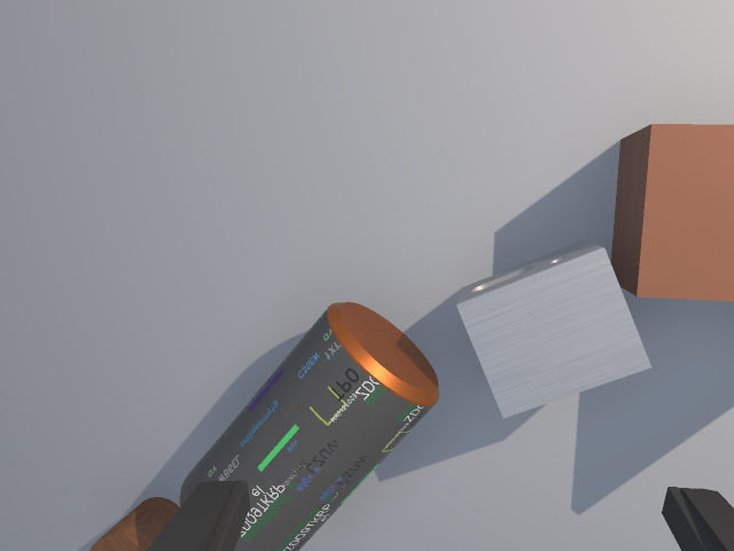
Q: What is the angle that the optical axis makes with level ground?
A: 75°
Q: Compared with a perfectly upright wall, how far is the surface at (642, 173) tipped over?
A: 1°
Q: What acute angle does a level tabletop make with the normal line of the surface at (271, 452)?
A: 75°
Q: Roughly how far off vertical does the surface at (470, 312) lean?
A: 90°
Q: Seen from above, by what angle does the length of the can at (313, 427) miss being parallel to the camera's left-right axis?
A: 50°
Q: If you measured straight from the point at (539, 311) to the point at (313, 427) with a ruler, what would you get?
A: 10.5 cm
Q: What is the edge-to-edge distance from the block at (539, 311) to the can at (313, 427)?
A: 2.4 cm
